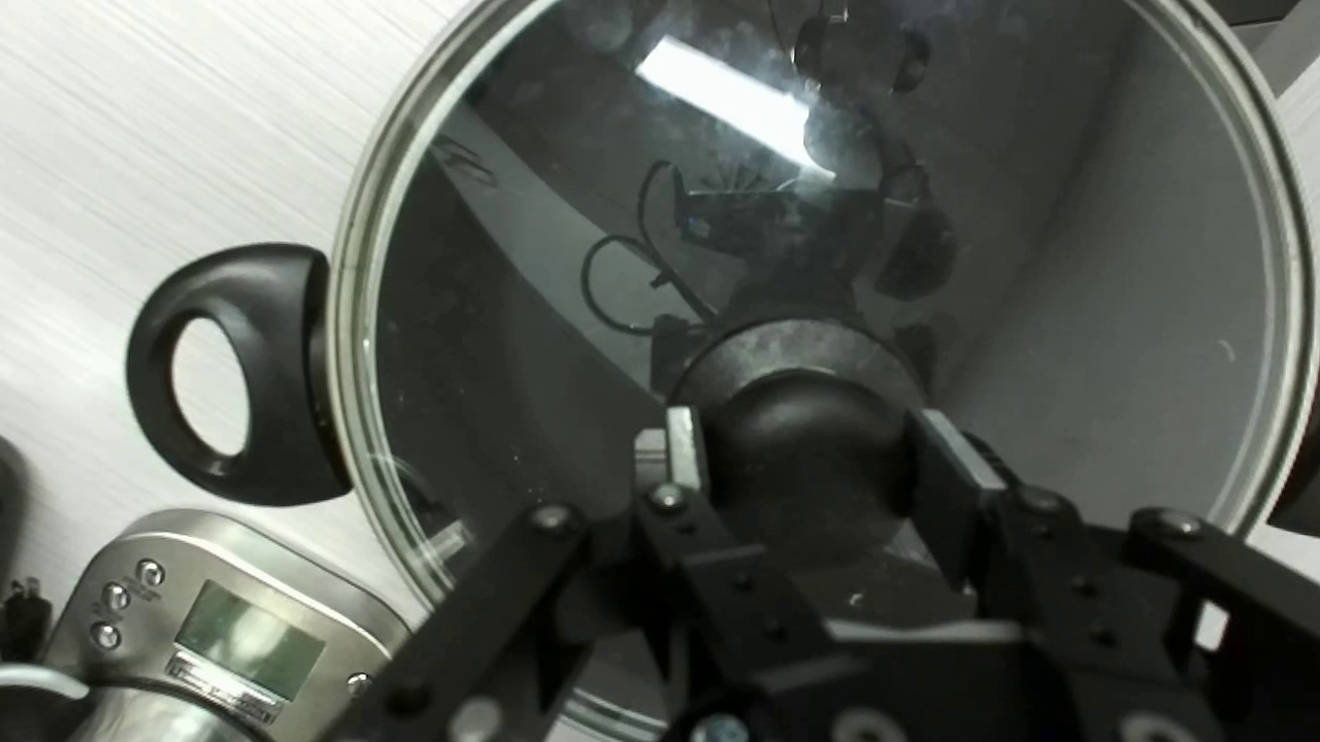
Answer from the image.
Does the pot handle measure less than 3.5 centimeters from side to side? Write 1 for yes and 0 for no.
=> 0
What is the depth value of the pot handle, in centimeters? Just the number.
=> 21.0
